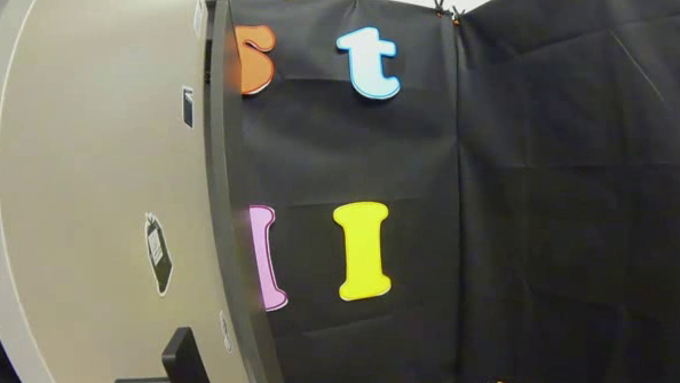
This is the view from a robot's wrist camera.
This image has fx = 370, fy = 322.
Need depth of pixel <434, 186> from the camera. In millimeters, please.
1160 mm, roughly.
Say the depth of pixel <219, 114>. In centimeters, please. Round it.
Close to 42 cm.
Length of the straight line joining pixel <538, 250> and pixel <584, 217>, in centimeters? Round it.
roughly 19 cm
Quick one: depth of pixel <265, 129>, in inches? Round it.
Roughly 40 in.
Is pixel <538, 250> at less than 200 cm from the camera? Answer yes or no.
Yes
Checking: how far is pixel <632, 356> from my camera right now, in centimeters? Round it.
57 cm or so.
